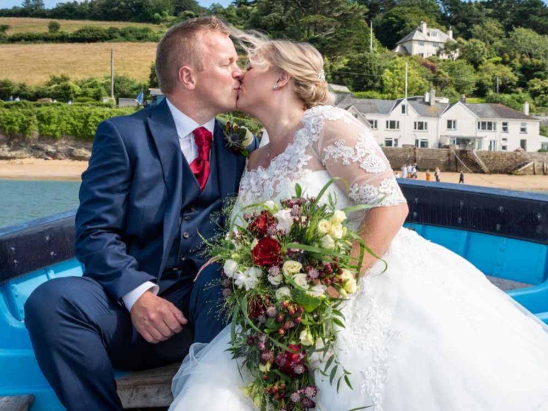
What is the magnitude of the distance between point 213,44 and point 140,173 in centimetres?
80

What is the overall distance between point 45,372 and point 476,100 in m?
82.8

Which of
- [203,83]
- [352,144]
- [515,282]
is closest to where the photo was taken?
[352,144]

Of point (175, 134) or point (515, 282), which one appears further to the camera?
point (515, 282)

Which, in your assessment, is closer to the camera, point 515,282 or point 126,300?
point 126,300

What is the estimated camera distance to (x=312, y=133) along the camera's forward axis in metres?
2.82

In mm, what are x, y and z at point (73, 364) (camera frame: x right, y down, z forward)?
(-796, 632, 2460)

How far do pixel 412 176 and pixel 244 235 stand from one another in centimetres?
4806

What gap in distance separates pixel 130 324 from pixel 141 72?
242 ft

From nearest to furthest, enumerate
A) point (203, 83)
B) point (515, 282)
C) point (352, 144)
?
point (352, 144)
point (203, 83)
point (515, 282)

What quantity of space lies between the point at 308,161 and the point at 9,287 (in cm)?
198

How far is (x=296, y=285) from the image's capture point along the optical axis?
6.93 ft

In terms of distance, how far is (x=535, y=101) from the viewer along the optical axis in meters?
79.3

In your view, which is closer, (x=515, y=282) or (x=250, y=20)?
(x=515, y=282)

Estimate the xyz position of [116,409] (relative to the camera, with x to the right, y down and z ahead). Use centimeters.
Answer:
(-65, 83, 254)

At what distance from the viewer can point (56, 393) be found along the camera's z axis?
255 cm

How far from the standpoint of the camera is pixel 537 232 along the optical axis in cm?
436

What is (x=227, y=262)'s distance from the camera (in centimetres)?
219

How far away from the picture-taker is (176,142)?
304 centimetres

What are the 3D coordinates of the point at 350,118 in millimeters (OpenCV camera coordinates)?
(356, -401, 2852)

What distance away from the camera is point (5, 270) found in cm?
349

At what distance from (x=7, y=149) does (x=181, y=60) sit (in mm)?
51749

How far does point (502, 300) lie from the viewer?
103 inches
